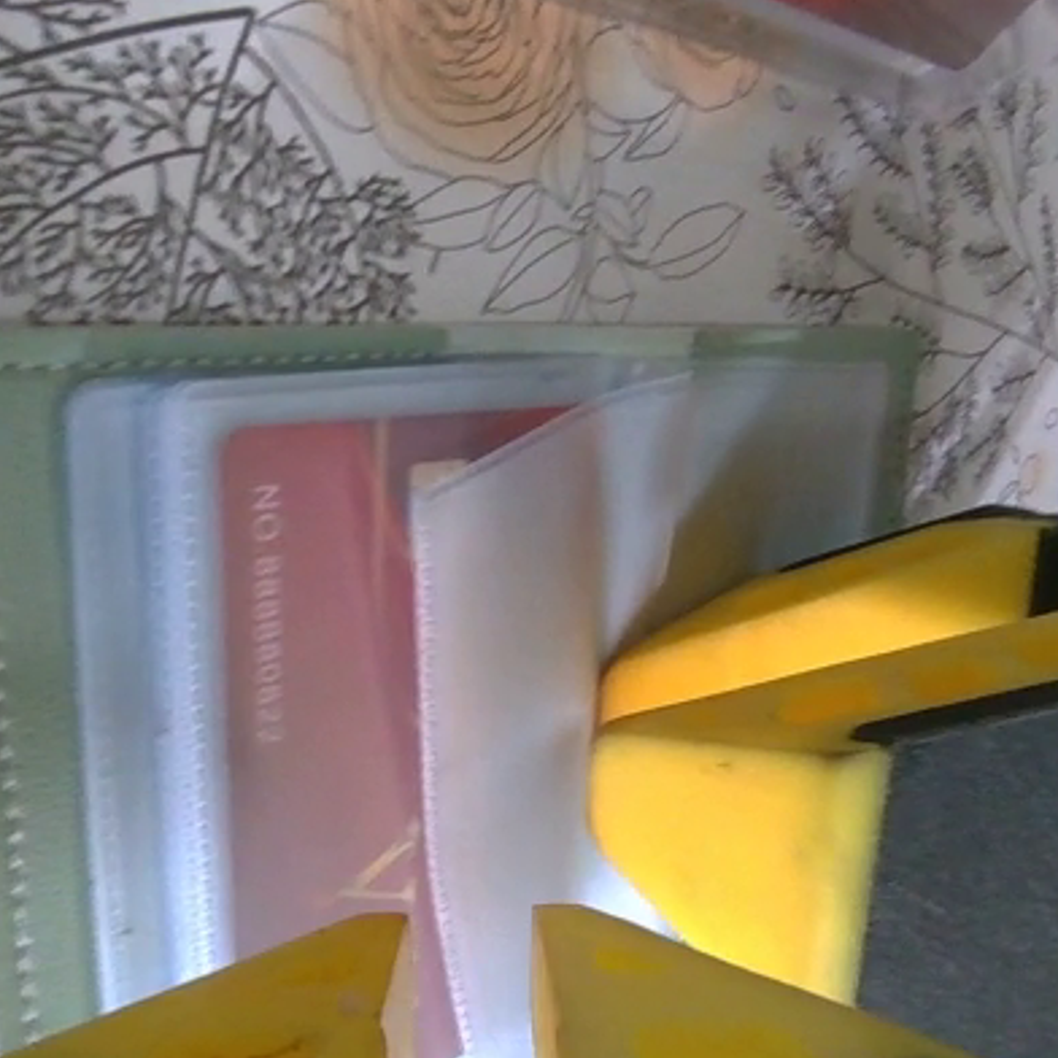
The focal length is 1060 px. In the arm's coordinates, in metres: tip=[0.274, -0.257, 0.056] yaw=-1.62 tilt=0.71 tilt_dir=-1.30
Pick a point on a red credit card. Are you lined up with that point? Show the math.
Red credit card: at (298, 713)
Where the gripper would land if it went straight down: (273, 819)
Offset right in the image ≈ 0.004 m
Offset up in the image ≈ 0.012 m
Image right, in the arm's axes = (cos(yaw), sin(yaw)) = (cos(-1.62), sin(-1.62)) = (-0.049, -0.999)
Image up, in the arm's axes = (-sin(yaw), cos(yaw)) = (0.999, -0.049)
Move = offset right × image right + offset up × image up = 0.004 × (-0.049, -0.999) + 0.012 × (0.999, -0.049) = (0.012, -0.005) m
Target = tip + move = (0.274, -0.257) + (0.012, -0.005) = (0.286, -0.262) m
Distance to move = √(0.012² + (-0.005)²) = 0.013 m
Lined up (within 0.02 m)? 0.013 < 0.02, so yes
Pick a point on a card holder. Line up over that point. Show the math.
Card holder: at (1, 657)
Where the gripper would land if it went straight down: (273, 819)
Offset right in the image ≈ -0.026 m
Offset up in the image ≈ 0.025 m
Image right, in the arm's axes = (cos(yaw), sin(yaw)) = (cos(-1.62), sin(-1.62)) = (-0.049, -0.999)
Image up, in the arm's axes = (-sin(yaw), cos(yaw)) = (0.999, -0.049)
Move = offset right × image right + offset up × image up = -0.026 × (-0.049, -0.999) + 0.025 × (0.999, -0.049) = (0.026, 0.025) m
Target = tip + move = (0.274, -0.257) + (0.026, 0.025) = (0.300, -0.232) m
Distance to move = √(0.026² + 0.025²) = 0.036 m
Lined up before moving (within 0.02 m)? 0.036 ≥ 0.02, so no
